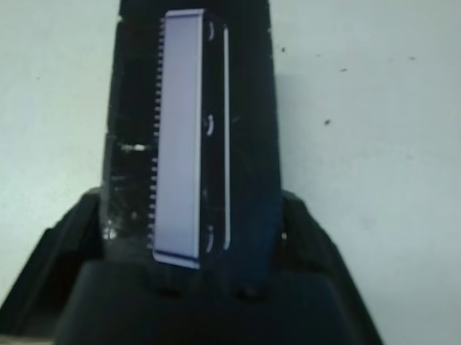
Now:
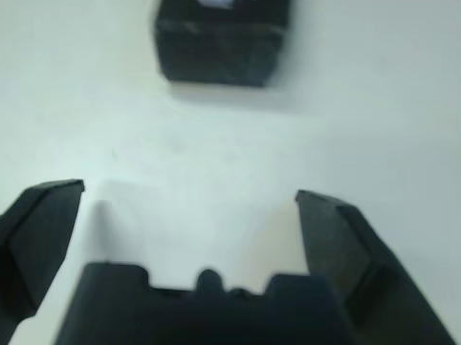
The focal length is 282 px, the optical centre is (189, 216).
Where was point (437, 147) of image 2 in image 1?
[420, 293]
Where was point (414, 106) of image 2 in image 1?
[393, 249]
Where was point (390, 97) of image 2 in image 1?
[368, 242]
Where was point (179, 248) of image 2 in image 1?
out of view
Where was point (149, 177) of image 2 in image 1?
out of view
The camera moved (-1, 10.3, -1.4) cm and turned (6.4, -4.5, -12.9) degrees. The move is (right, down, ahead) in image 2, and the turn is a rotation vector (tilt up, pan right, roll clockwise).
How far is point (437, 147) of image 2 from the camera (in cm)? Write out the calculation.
In image 1: (420, 293)
Lens distortion: small
Without the rotation = (420, 293) rotated by (-6.4, 4.5, 12.9) degrees = (442, 394)
Parallax in y = 394 - 147 = 247 px
Pixels from centre = 394 - 216 = 178 px
Depth = (focal length * move down - pixels from centre * move ahead) / parallax = (282 * 10.3 - 178 * (-1.4)) / 247 = (2904.6 - (-249.2)) / 247 = 3153.8 / 247 = 12.8 cm
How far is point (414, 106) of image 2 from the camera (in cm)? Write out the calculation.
In image 1: (393, 249)
Lens distortion: small
Without the rotation = (393, 249) rotated by (-6.4, 4.5, 12.9) degrees = (418, 336)
Parallax in y = 336 - 106 = 230 px
Pixels from centre = 336 - 216 = 120 px
Depth = (focal length * move down - pixels from centre * move ahead) / parallax = (282 * 10.3 - 120 * (-1.4)) / 230 = (2904.6 - (-168)) / 230 = 3072.6 / 230 = 13.4 cm
